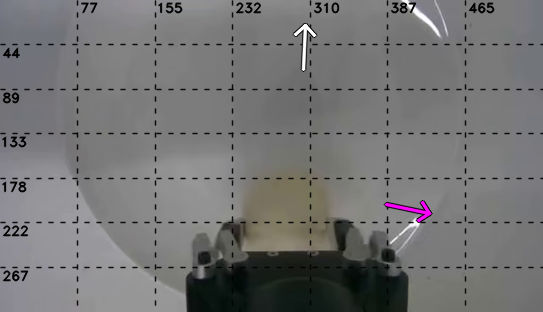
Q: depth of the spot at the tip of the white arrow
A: roughly 23 cm
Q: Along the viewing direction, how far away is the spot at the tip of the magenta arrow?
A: roughly 27 cm
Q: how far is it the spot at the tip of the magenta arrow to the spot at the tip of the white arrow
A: roughly 21 cm
